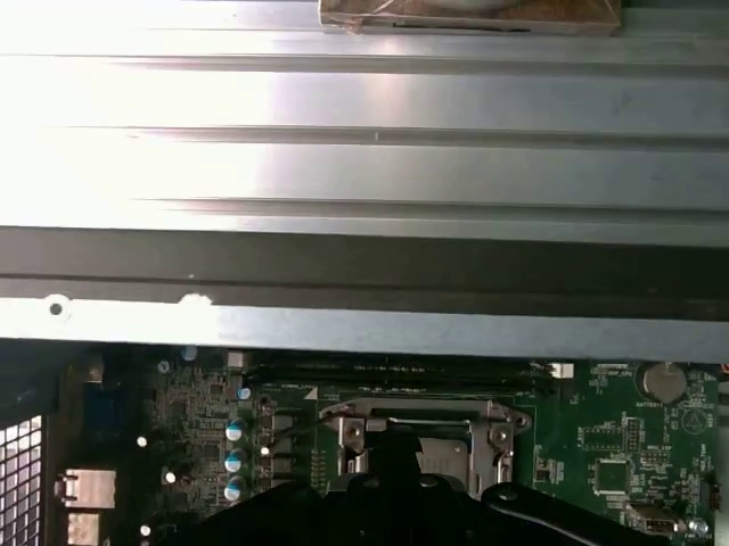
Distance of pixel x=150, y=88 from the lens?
0.255 meters
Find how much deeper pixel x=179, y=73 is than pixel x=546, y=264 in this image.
0.182 meters
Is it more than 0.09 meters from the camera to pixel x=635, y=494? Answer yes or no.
yes
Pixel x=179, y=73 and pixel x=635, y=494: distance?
0.331 meters
